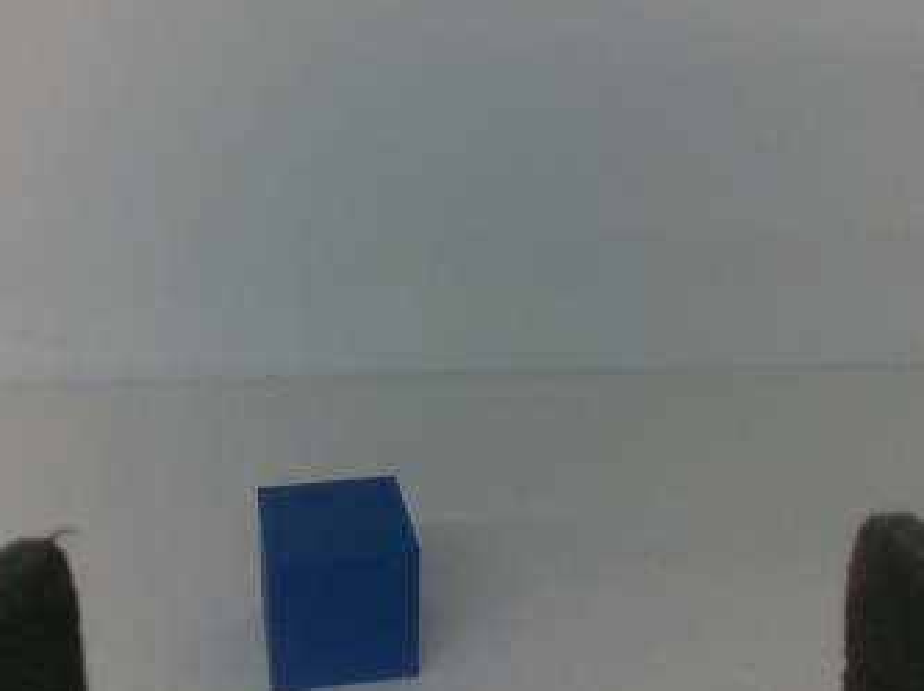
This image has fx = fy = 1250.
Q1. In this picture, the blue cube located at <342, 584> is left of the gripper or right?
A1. Left for the blue cube located at <342, 584>.

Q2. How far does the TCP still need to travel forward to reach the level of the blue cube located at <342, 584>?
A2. 24.8 cm.

